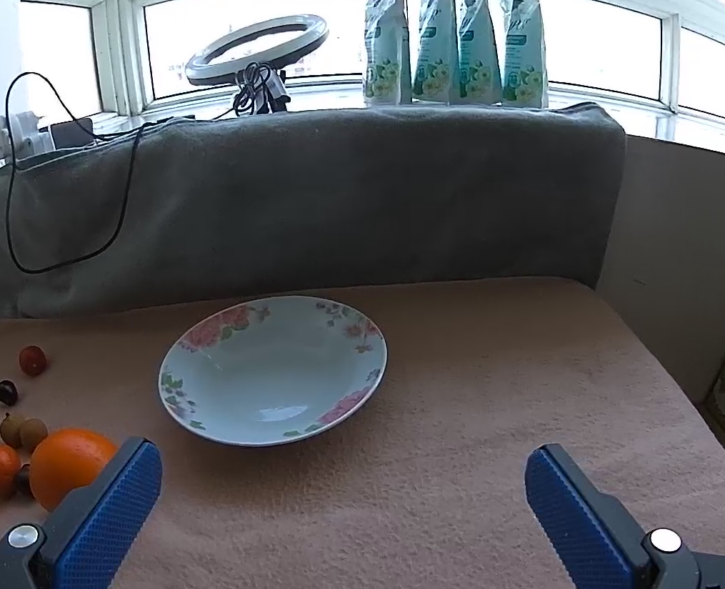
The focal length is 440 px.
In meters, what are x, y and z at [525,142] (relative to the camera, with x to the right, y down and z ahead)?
(0.156, -0.146, 0.385)

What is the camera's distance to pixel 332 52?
104.4 centimetres

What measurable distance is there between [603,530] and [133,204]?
17.01 inches

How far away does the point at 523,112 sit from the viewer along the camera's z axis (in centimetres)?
38.9

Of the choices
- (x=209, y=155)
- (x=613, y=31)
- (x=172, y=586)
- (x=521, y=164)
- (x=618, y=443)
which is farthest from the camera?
(x=613, y=31)

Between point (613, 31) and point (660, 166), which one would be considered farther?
point (613, 31)

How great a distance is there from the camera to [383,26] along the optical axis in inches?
18.77

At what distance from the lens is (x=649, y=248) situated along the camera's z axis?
457 millimetres

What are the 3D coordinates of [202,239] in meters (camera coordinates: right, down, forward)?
(-0.148, -0.052, 0.389)

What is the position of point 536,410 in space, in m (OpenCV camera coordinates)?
(0.133, 0.086, 0.306)

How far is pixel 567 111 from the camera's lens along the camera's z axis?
405mm

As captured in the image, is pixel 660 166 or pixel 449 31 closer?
pixel 660 166

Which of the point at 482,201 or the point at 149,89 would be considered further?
the point at 149,89

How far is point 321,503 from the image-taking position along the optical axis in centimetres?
24.9

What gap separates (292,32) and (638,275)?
2.248ft

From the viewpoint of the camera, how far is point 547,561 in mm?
198

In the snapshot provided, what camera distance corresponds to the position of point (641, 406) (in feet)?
0.975

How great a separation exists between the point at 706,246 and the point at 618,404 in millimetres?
342

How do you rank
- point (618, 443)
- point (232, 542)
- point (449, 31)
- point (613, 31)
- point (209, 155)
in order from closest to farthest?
point (232, 542), point (618, 443), point (209, 155), point (449, 31), point (613, 31)

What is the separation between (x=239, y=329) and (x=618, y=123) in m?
0.437

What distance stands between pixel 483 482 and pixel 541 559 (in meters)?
0.066

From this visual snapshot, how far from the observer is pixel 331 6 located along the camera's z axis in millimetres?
974

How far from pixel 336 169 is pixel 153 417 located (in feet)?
0.868
